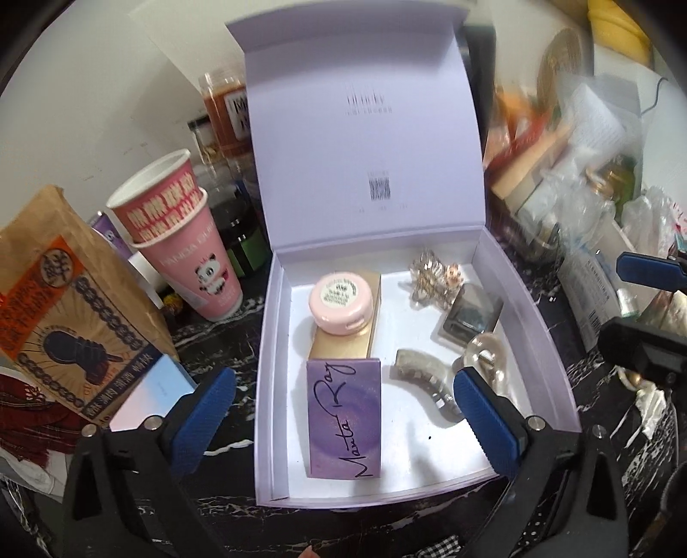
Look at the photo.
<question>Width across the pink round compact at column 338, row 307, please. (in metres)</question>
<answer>0.049 metres.</answer>
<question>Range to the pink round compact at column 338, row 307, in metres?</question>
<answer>0.194 metres.</answer>
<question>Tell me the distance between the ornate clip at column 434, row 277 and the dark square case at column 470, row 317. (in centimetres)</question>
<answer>5.6 centimetres.</answer>
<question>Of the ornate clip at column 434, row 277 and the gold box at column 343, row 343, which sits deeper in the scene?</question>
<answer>The ornate clip.</answer>
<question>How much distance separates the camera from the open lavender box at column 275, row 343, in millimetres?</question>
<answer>211 millimetres.</answer>
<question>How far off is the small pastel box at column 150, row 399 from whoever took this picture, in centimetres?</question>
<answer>18.8 centimetres.</answer>
